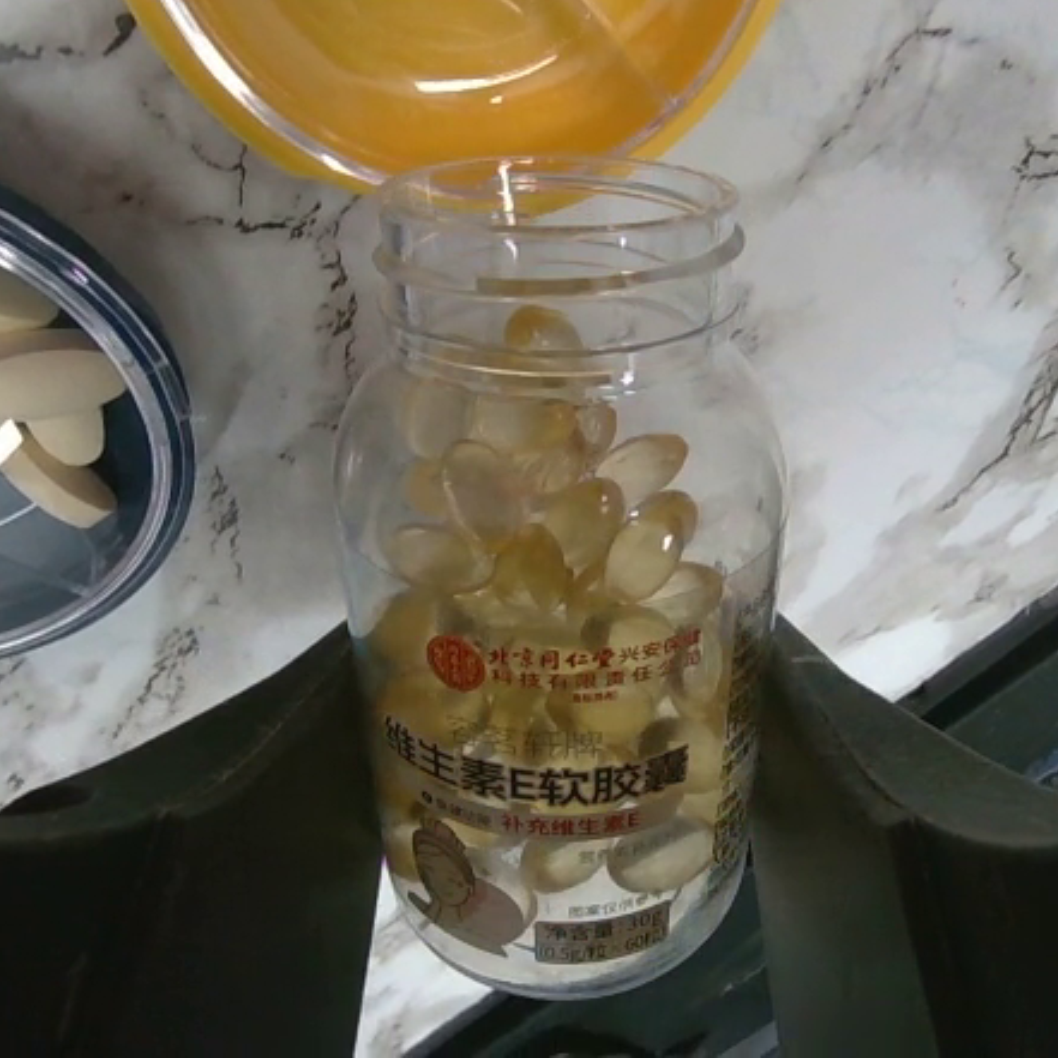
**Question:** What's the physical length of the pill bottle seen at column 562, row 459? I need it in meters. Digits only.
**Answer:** 0.096

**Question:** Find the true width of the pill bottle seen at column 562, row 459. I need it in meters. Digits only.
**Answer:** 0.047

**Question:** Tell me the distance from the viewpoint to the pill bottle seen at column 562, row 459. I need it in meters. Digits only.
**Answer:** 0.088

